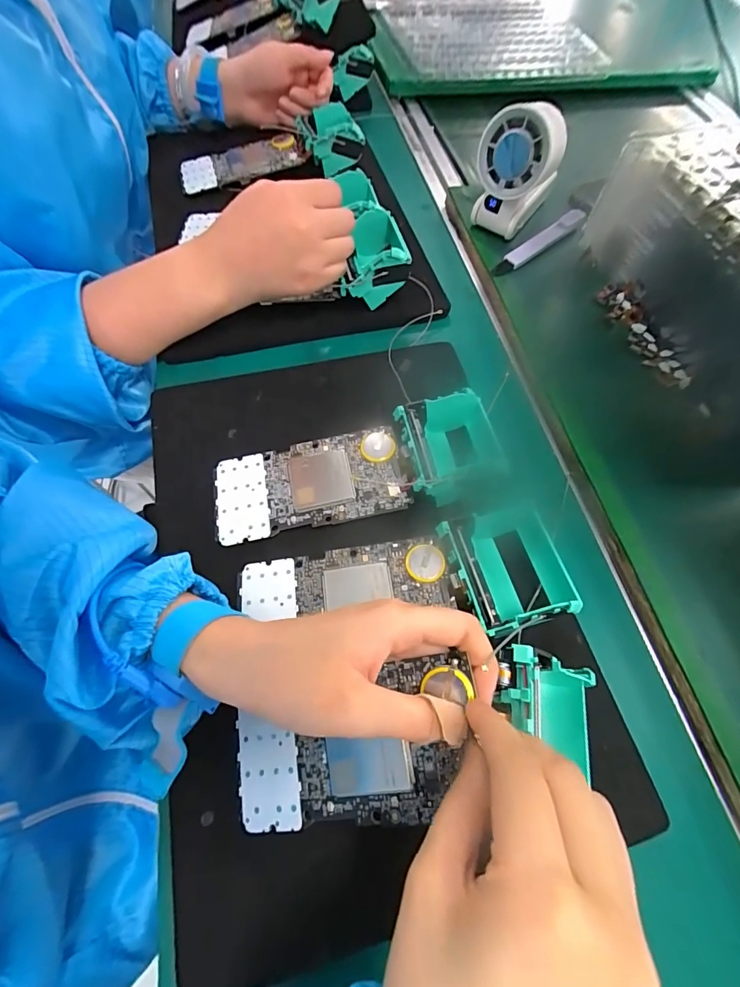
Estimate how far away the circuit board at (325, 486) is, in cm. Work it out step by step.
Endpoints: (215, 515), (406, 473)
True size ≈ 13.5 cm
Size in the image = √((406 - 215)² + (515 - 473)²) = 196 px
Focal length ≈ 410 px
Distance = focal length × true size / size in the image = 410 × 13.5 / 196 = 28.2 cm
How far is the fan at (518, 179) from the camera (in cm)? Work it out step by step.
Endpoints: (543, 101), (492, 234)
True size ≈ 13.1 cm
Size in the image = √((543 - 492)² + (234 - 101)²) = 142 px
Distance = focal length × true size / size in the image = 410 × 13.1 / 142 = 37.8 cm
